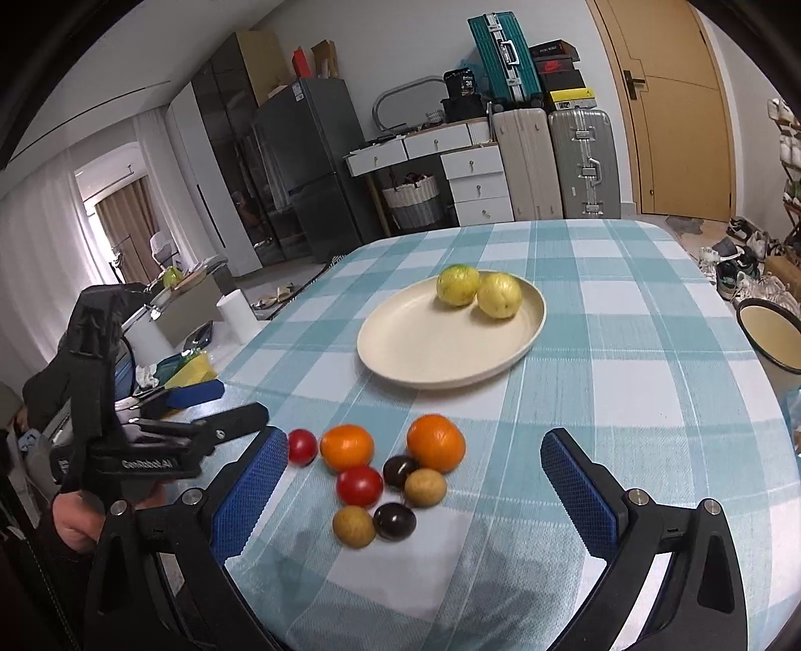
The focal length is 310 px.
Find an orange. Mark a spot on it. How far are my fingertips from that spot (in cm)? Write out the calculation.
Where the fingertips would meet: pixel (417, 431), depth ≈ 12.9 cm
Orange: pixel (435, 441), depth ≈ 19.5 cm
Forward = object depth - fingertip depth = 19.5 - 12.9 = 6.6 cm
Right of the fingertips ≈ 1.2 cm
Down from the fingertips ≈ 2.6 cm
Distance = sqrt(forward^2 + right^2 + down^2) = sqrt(6.6^2 + 1.2^2 + 2.6^2) = 7.2 cm
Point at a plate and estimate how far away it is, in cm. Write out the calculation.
Position in the image: (418, 342)
Opposite edges: (359, 333), (539, 332)
Span in pixels = sqrt((539 - 359)^2 + (333 - 332)^2) = 180 px
Actual span ≈ 19.4 cm
Distance = focal length * actual span / span in pixels = 310 * 19.4 / 180 = 33.4 cm
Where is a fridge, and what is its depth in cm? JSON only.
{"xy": [307, 127], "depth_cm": 171.7}
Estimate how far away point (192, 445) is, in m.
0.132
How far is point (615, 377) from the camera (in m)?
0.228
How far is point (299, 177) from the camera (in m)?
2.058
